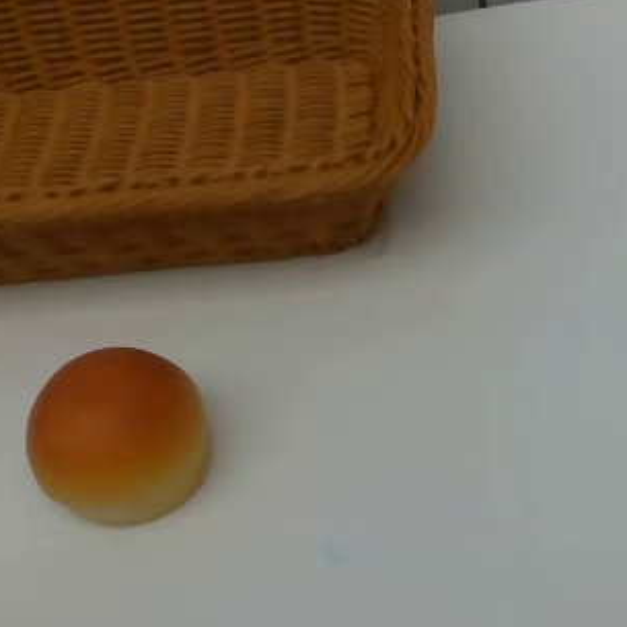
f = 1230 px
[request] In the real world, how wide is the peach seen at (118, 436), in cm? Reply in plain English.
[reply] 6.6 cm or so.
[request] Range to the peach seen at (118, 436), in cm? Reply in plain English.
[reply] 43.6 cm or so.
